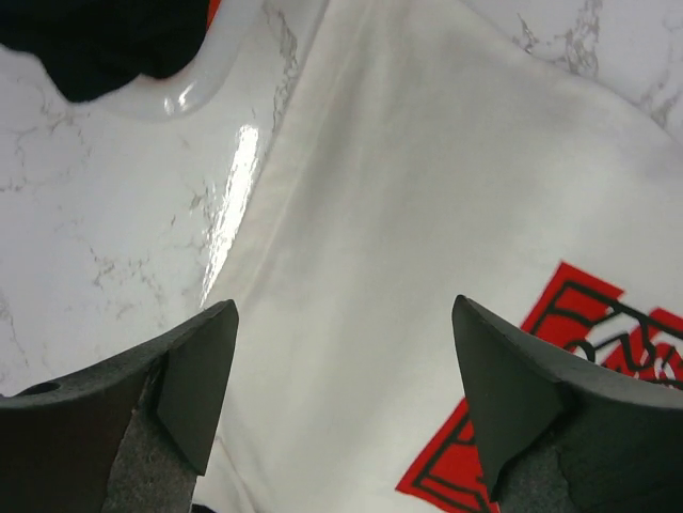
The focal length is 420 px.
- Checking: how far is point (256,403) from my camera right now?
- 34.8 cm
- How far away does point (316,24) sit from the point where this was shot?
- 26.0 cm
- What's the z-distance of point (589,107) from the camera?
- 28.6 cm
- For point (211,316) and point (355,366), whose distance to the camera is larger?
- point (355,366)
